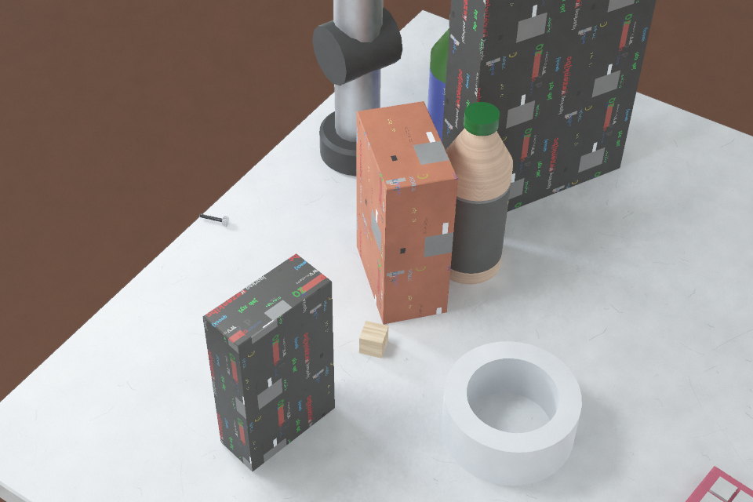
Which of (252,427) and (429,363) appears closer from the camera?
(252,427)

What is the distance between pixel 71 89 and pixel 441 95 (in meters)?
1.707

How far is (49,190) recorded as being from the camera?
247.8 centimetres

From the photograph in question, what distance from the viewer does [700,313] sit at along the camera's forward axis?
3.613 feet

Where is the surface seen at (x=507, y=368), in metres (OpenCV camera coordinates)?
(0.111, 0.100, 1.011)

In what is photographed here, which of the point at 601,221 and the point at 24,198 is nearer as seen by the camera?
the point at 601,221

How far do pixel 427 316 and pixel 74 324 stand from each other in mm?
1292

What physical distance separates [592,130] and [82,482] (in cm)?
58.2

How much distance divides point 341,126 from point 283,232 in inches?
4.95

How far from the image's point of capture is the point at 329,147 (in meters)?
1.207

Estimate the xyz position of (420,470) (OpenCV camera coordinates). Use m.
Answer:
(0.037, 0.181, 0.980)

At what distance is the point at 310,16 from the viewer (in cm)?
291.6

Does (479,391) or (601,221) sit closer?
(479,391)

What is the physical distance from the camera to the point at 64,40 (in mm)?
2837

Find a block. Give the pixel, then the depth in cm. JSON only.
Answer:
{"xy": [373, 339], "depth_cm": 104.8}

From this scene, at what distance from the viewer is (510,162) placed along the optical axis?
1.044 meters

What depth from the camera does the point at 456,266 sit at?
110.9cm

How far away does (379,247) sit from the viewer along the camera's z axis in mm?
1038
